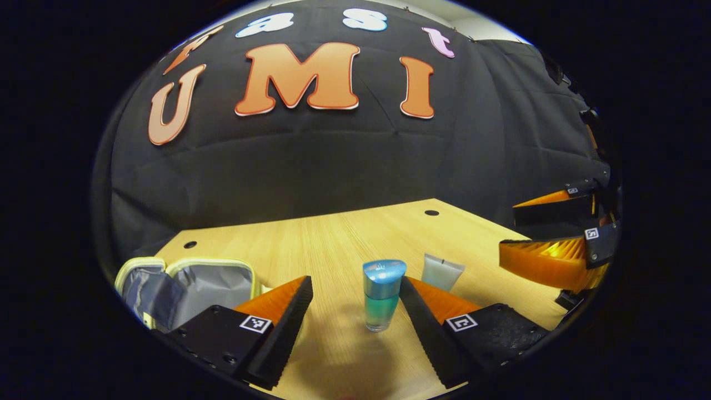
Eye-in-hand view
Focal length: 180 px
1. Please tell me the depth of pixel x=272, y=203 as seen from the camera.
57 cm, roughly.
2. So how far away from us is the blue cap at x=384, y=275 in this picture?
About 14 cm.
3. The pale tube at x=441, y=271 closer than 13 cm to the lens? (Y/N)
N
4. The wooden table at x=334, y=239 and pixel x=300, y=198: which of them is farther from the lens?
Pixel x=300, y=198 is deeper.
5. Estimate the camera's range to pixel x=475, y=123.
Pixel x=475, y=123 sits about 48 cm away.
